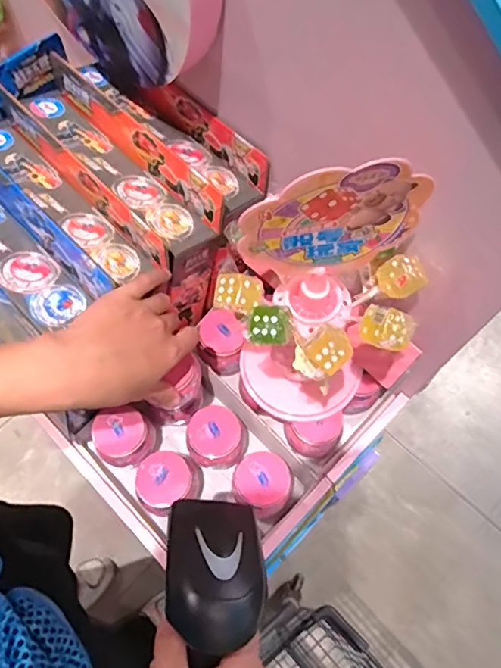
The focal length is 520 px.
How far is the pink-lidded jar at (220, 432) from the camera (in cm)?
58.1
